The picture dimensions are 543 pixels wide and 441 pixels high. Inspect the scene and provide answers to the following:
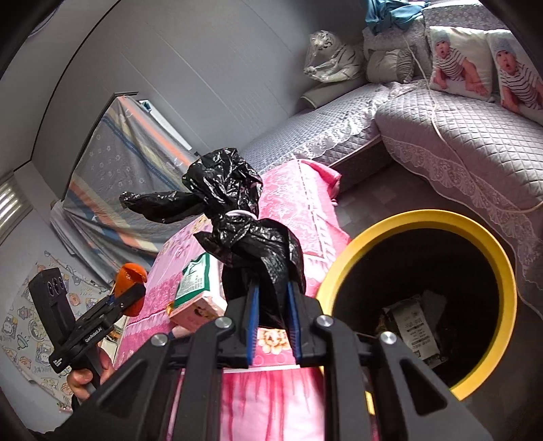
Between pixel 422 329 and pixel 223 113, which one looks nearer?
pixel 422 329

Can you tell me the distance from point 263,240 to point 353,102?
1.355m

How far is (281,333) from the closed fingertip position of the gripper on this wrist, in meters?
0.154

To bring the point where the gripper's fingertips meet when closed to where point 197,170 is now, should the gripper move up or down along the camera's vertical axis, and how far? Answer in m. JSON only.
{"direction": "up", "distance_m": 0.083}

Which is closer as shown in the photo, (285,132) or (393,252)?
(393,252)

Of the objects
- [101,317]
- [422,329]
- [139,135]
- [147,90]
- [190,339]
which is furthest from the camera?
[147,90]

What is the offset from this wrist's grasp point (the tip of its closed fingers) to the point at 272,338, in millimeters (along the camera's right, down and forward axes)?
(-1, 103, 116)

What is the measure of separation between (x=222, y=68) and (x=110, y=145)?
117.9 cm

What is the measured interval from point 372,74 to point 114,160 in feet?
7.101

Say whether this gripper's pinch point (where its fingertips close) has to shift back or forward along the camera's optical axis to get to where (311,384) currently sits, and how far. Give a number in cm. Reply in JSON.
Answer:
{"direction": "forward", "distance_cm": 6.9}

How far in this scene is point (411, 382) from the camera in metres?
0.045

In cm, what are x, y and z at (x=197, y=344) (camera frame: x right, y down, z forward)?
(-2.7, 4.1, 6.3)

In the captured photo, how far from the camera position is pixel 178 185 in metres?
1.519

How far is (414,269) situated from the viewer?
292mm

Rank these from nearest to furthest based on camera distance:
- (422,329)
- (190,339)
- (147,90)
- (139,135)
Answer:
(190,339)
(422,329)
(139,135)
(147,90)

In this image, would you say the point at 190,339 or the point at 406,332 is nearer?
the point at 190,339

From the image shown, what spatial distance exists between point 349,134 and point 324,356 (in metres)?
1.088

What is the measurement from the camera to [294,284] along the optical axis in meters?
0.106

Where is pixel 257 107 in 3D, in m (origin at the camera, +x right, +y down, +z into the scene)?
(-0.135, -1.142, 1.676)

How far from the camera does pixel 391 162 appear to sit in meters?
1.062

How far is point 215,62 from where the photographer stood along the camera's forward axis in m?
1.375

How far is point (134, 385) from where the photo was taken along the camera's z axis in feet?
0.149

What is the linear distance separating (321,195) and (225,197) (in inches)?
18.08

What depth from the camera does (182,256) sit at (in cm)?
63.7

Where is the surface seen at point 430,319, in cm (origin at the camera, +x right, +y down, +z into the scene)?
(30.2, 16.7, 28.4)

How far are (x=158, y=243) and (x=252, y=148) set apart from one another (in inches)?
48.66

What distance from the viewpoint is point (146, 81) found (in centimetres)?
134.7
